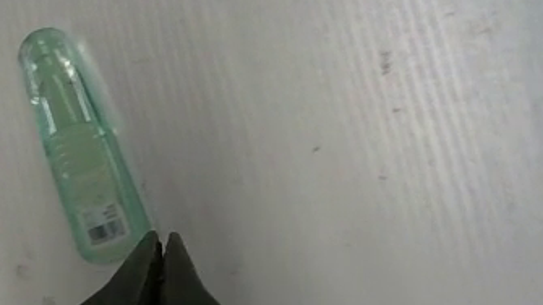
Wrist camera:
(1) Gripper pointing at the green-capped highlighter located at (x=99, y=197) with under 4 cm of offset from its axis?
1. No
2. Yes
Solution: 1.
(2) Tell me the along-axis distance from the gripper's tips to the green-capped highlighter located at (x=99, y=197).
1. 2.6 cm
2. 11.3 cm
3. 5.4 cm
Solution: 3.
